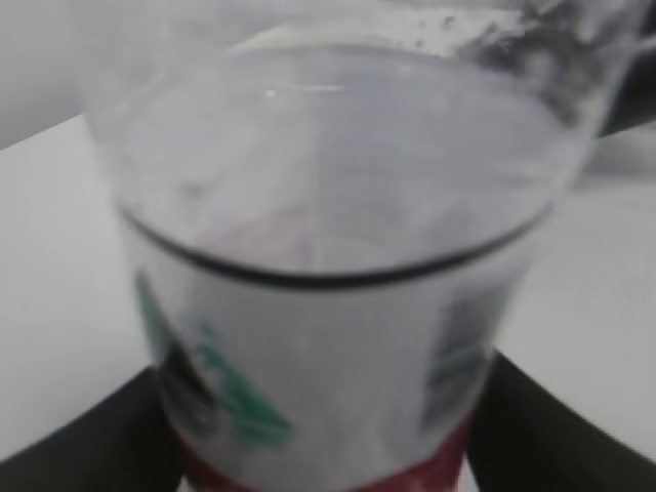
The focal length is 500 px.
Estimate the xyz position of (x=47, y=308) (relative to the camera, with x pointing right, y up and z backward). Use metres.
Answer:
(-0.120, -0.034, -0.217)

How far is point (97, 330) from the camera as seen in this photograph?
20.4 centimetres

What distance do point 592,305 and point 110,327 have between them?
192 millimetres

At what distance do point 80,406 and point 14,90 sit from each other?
12.36 inches

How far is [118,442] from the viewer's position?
0.076 m

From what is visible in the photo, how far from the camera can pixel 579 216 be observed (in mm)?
251

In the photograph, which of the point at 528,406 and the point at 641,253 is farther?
the point at 641,253

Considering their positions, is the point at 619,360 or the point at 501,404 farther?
the point at 619,360

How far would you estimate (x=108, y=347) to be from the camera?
0.643ft

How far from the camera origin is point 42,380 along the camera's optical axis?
0.605ft

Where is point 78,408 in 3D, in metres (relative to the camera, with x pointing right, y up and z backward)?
(-0.085, -0.061, -0.173)

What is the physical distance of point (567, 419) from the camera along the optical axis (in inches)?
3.35

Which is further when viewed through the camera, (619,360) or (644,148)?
(644,148)

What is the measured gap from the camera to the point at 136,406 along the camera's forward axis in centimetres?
8.6

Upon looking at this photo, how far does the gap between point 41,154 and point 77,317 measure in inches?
7.33

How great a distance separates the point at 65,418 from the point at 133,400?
105 millimetres

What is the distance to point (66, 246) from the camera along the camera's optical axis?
255 millimetres
